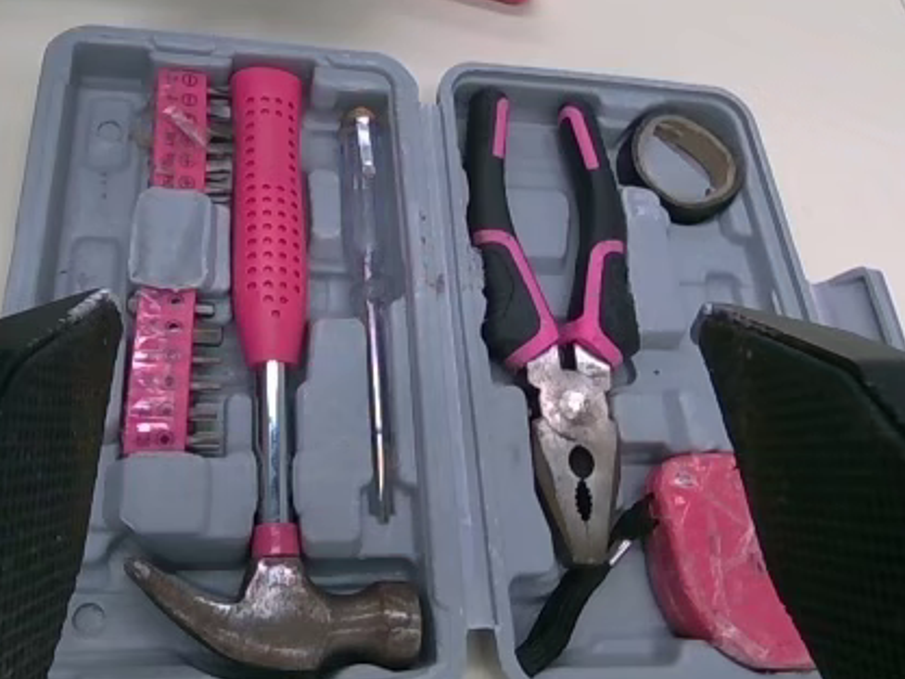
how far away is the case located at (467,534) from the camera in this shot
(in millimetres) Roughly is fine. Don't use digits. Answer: two hundred twenty-five millimetres
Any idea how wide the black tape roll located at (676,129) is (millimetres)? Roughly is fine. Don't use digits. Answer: forty-three millimetres
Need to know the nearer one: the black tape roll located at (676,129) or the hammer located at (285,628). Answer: the hammer
